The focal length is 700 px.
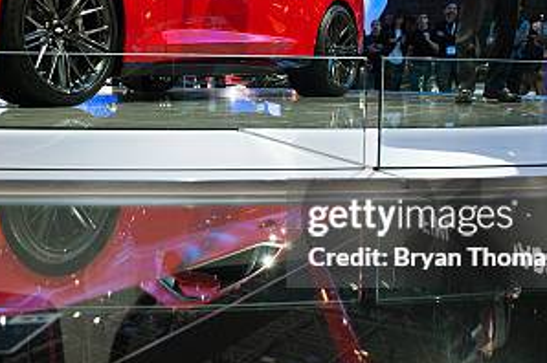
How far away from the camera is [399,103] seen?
2.31 metres

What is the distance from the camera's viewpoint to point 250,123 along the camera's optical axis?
2.79 m

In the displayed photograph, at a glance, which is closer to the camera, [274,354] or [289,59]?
[274,354]

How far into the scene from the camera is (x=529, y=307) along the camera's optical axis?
5.27 feet

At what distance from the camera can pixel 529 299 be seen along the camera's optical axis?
1649 millimetres

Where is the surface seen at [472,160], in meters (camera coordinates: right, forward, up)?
(0.58, 2.17, 0.07)

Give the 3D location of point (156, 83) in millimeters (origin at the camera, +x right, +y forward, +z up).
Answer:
(-537, 3176, 451)

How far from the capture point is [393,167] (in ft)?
6.73

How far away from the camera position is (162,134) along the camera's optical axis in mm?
2634

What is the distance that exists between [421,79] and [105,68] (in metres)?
1.35

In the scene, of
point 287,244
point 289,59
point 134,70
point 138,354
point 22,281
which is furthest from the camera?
point 134,70

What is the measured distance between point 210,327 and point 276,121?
1.52m

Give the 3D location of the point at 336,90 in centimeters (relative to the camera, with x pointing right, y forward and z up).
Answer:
(22, 251, 32)

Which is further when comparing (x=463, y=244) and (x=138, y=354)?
(x=463, y=244)

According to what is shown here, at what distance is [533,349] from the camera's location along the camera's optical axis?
1.40 meters

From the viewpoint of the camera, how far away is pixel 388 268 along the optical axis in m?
1.76

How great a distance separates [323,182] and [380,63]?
1.37ft

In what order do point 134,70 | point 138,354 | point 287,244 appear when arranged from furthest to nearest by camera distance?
point 134,70
point 287,244
point 138,354

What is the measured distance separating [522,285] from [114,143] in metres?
1.29

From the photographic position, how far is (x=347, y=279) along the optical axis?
1666mm

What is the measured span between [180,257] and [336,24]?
13.1ft

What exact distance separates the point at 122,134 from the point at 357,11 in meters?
3.45

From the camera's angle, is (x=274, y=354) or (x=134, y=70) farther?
(x=134, y=70)
